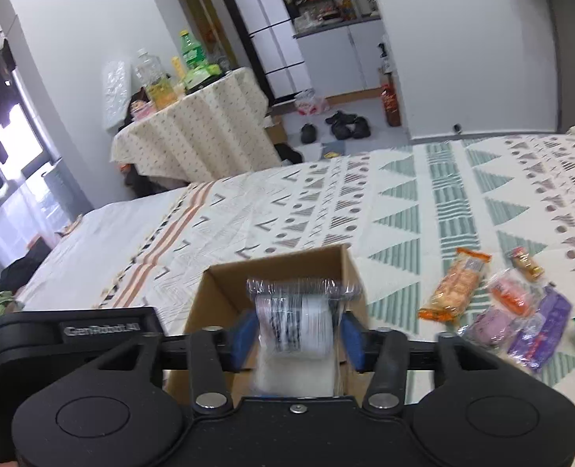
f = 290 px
Check if the point at x=243, y=43 is closer to camera than the point at x=126, y=296. Answer: nope
The point at x=385, y=63 is further than the point at x=327, y=160 by how much (metres)? Tell me briefly. Answer: About 0.82 m further away.
How far does the point at x=504, y=92 lie from the point of view of this shot (metres)? Answer in a sentence. Answer: Its depth is about 1.07 m.
